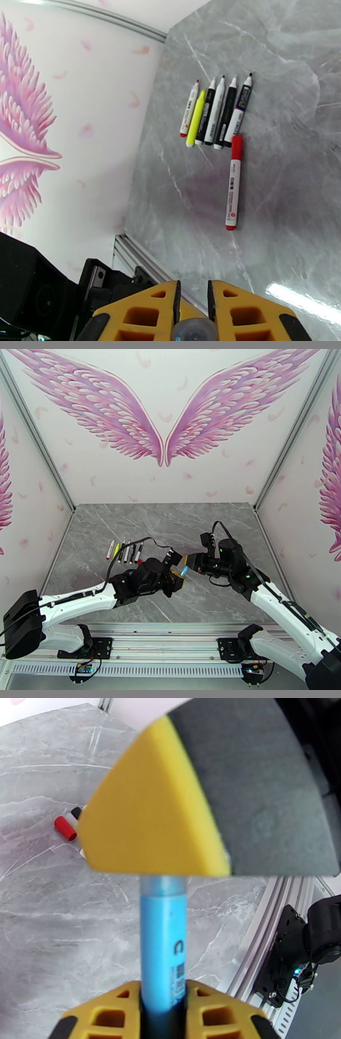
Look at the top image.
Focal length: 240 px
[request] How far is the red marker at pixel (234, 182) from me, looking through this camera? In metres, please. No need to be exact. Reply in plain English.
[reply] Relative to the camera, the red marker at pixel (234, 182) sits at a depth of 0.35 m.
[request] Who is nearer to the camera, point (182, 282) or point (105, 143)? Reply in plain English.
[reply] Between point (182, 282) and point (105, 143), the one more in the foreground is point (182, 282).
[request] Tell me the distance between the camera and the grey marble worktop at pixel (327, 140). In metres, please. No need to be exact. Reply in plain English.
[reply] The estimated depth of the grey marble worktop at pixel (327, 140) from the camera is 0.24 m.
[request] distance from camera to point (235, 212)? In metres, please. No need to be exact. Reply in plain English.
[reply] The estimated depth of point (235, 212) from the camera is 0.34 m.
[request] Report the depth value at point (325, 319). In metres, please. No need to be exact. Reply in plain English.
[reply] Along the camera's viewing axis, point (325, 319) is 0.18 m out.
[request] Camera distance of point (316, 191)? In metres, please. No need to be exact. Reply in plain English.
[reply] Seen from the camera, point (316, 191) lies at a depth of 0.24 m.
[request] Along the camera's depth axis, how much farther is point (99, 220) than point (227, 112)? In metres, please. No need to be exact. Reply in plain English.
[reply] Depth-wise, point (99, 220) exceeds point (227, 112) by 0.36 m.
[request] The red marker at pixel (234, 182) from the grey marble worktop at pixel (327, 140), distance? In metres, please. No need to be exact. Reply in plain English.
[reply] The estimated distance from the grey marble worktop at pixel (327, 140) to the red marker at pixel (234, 182) is 0.15 m.
